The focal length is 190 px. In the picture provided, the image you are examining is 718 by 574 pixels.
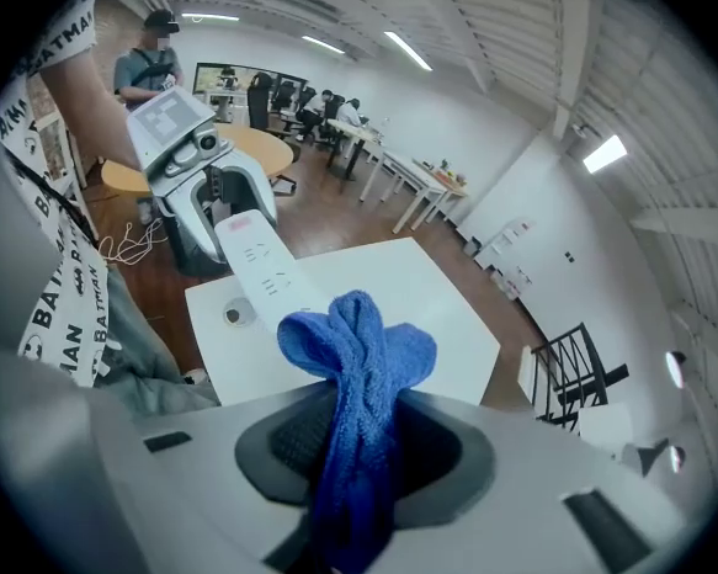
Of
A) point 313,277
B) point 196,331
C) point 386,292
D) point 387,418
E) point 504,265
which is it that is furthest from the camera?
point 504,265

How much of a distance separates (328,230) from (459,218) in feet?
9.727

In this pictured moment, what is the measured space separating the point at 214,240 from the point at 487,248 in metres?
3.806

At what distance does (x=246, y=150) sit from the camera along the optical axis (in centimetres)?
72.9

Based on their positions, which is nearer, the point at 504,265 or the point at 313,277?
the point at 313,277

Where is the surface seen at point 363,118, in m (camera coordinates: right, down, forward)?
(0.072, -3.623, 3.195)

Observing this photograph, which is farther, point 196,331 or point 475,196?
point 475,196

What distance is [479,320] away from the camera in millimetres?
653

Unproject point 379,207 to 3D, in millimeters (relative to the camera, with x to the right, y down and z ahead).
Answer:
(315, -1223, 2711)

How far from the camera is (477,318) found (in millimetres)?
654

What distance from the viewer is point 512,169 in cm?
230.6

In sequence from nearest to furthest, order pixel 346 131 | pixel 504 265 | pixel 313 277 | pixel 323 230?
pixel 313 277 → pixel 323 230 → pixel 346 131 → pixel 504 265

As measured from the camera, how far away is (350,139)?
3.321 metres

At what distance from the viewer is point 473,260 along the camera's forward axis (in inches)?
123.82

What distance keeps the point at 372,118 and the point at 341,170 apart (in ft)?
6.527

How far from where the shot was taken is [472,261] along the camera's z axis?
3.078 meters

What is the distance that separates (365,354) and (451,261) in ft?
9.749

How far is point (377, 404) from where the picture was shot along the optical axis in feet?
0.272

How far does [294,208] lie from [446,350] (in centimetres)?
198.5

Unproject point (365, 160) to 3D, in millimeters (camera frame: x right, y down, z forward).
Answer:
(128, -3060, 3996)

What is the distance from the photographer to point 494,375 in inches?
20.04

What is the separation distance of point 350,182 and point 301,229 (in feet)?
5.452

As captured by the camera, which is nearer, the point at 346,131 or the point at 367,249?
the point at 367,249
